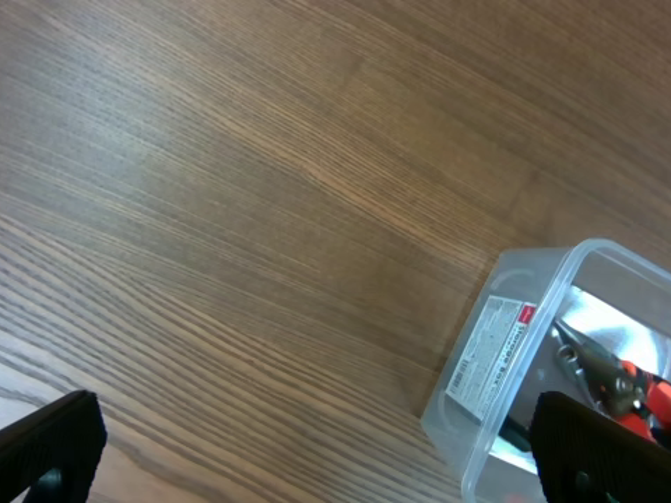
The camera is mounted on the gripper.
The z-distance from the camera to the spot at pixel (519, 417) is 38 cm.
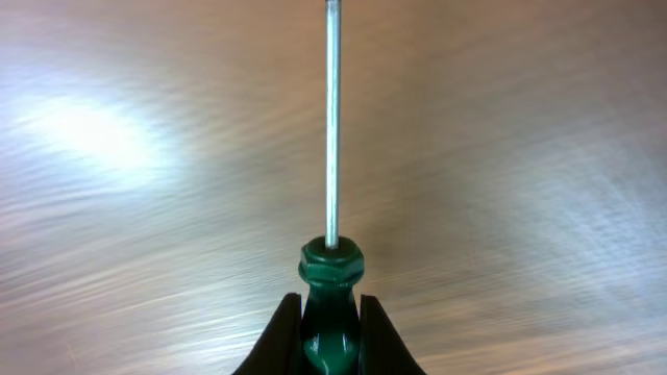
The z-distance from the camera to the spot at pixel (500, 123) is 10 cm.
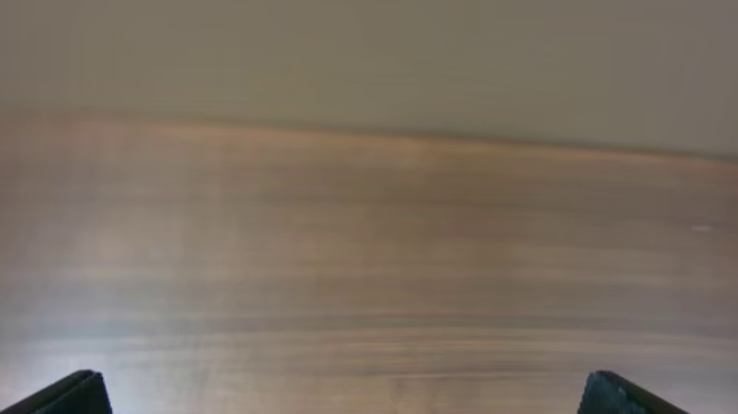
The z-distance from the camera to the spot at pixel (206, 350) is 42 cm.
